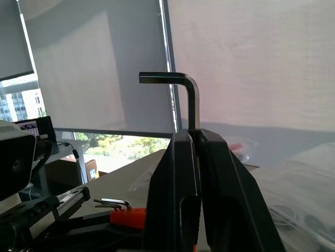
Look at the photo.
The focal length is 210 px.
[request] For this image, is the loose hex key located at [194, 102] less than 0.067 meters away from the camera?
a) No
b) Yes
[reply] a) No
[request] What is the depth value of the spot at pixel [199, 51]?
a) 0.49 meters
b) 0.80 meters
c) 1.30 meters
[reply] b) 0.80 meters
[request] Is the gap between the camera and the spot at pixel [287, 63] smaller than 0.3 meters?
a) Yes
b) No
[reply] b) No
